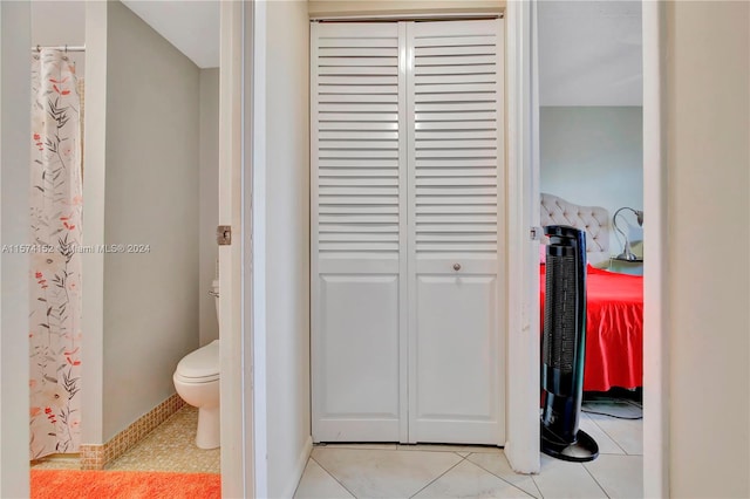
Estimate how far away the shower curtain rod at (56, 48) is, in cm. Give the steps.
Opposite edges: (31, 48), (85, 48)
Actual size ≈ 25.7 cm
Apparent size = 85 - 31 = 54 px
Focal length ≈ 370 px
Distance = focal length · actual size / apparent size = 370 · 25.7 / 54 = 176.1 cm
